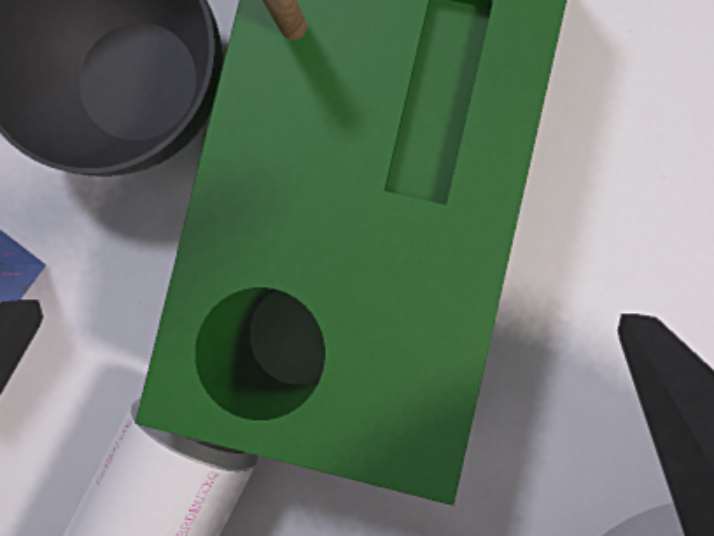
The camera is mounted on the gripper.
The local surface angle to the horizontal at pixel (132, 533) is 3 degrees.
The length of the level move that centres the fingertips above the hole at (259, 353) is 1.7 in.
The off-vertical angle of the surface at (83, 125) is 47 degrees.
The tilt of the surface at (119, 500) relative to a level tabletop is 19 degrees.
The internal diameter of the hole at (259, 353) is 1.7 in.
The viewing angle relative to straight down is 5 degrees.
